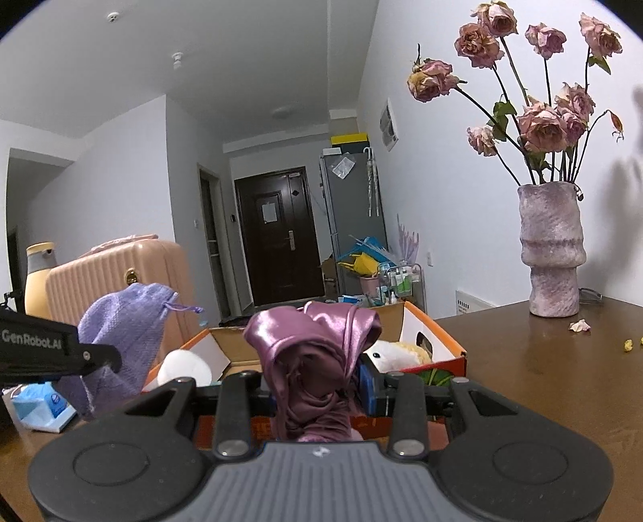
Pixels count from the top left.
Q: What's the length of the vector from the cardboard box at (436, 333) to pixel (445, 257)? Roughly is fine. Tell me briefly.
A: 134 cm or so.
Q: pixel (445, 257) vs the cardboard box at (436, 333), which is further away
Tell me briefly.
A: pixel (445, 257)
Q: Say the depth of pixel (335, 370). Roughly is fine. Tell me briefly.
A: 11 cm, roughly.
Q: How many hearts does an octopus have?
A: An octopus has three hearts.
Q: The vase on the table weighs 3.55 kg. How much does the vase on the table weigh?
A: The vase weighs 3.55 kg.
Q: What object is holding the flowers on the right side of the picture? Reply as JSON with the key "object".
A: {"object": "vase"}
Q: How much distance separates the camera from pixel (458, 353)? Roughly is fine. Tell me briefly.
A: Estimated at 24 cm.
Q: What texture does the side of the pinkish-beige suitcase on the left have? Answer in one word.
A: Ribbed
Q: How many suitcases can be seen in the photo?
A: There is one suitcase in the photo.
